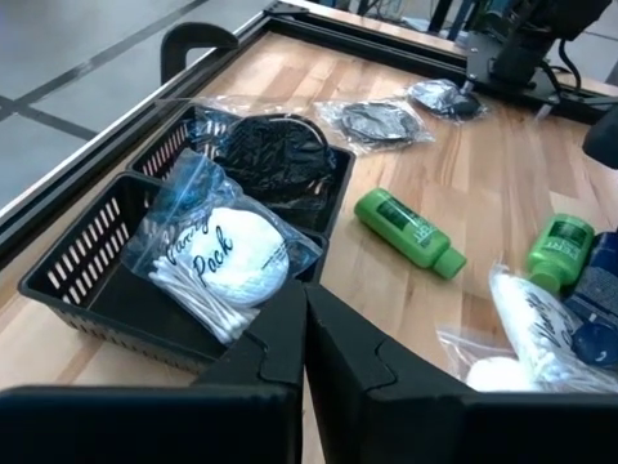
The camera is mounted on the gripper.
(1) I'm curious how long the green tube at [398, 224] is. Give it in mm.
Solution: About 98 mm
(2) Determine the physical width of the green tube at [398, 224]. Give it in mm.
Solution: About 33 mm
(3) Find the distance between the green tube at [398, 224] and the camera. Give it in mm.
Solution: About 356 mm
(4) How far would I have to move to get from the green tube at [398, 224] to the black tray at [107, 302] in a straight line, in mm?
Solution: About 240 mm
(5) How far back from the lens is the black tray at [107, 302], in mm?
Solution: About 290 mm
